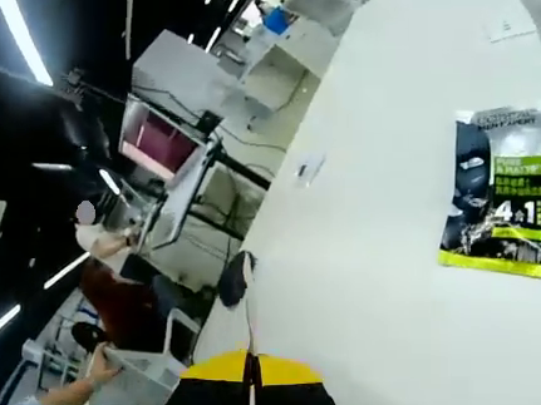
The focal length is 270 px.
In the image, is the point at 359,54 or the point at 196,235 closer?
the point at 359,54

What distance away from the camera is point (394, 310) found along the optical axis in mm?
188

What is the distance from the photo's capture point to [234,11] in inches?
179.82

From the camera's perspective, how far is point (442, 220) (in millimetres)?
194

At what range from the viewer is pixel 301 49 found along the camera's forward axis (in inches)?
95.06

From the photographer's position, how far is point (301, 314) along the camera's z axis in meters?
0.28

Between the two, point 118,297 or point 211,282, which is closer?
point 118,297

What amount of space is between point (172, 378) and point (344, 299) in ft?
4.11

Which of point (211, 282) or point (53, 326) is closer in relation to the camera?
point (211, 282)

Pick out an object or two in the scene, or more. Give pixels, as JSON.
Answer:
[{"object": "sachet", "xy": [251, 324]}]

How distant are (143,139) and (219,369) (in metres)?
0.72

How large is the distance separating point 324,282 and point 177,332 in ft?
4.04

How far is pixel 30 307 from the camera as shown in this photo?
120.77 inches

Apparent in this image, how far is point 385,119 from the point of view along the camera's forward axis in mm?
331

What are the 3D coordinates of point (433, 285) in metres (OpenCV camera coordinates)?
(0.128, 0.060, 0.171)

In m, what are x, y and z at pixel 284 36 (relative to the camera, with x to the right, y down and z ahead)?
(0.175, -1.705, 2.343)

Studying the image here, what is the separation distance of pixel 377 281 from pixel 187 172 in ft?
1.97

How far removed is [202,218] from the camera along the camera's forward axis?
160.6cm
